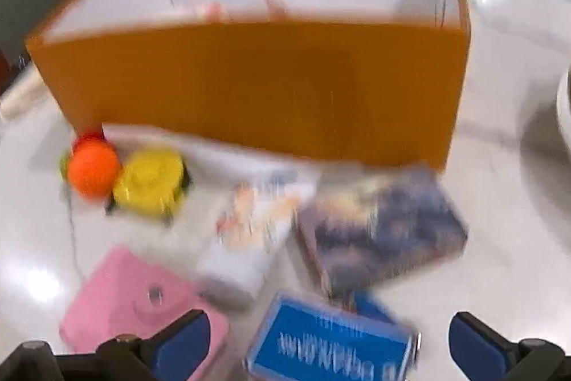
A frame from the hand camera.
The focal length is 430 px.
To slip past the pink wallet at (x=134, y=310) without contact, should the gripper travel along the left or right part of the frame? Right.
If an object sitting exactly at the photo's centre swapped places with the dark picture box at (x=379, y=230), which way would the dark picture box at (x=379, y=230) move, right or left? Left.
The dark picture box at (x=379, y=230) gets reached by a sideways scan starting at the image centre if the scan goes which way, left or right? Right.
Would it be wrong to call the open orange box at (x=253, y=82) the larger one compared with the dark picture box at (x=379, y=230)? No.
